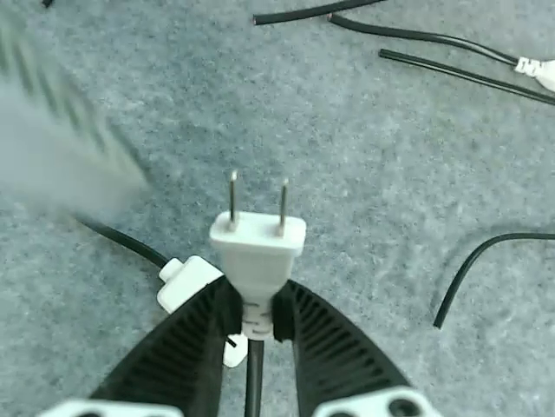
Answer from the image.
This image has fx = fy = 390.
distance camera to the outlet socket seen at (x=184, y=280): 17.8cm
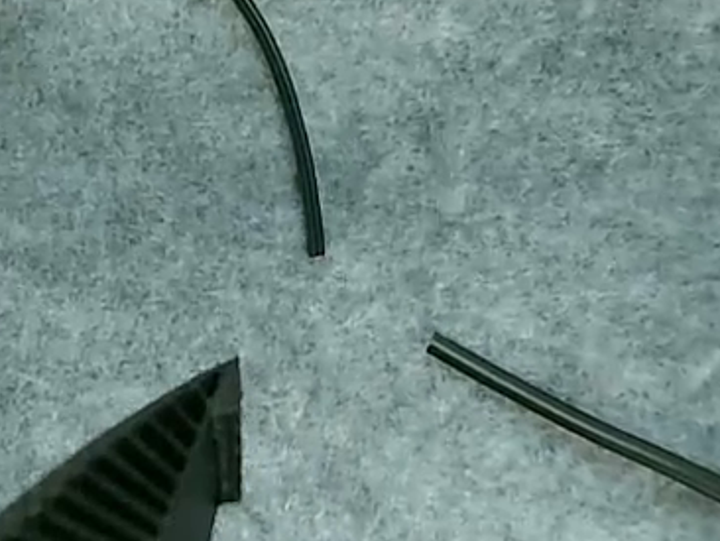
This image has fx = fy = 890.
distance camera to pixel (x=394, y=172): 19.8cm
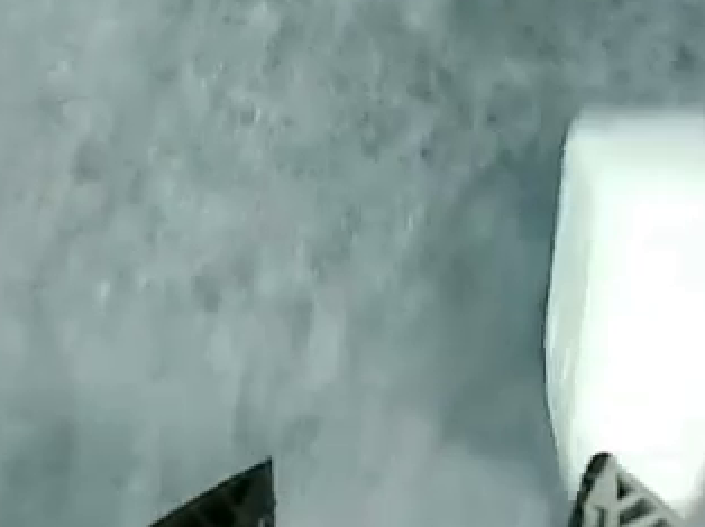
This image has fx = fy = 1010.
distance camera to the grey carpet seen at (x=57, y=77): 15.4cm
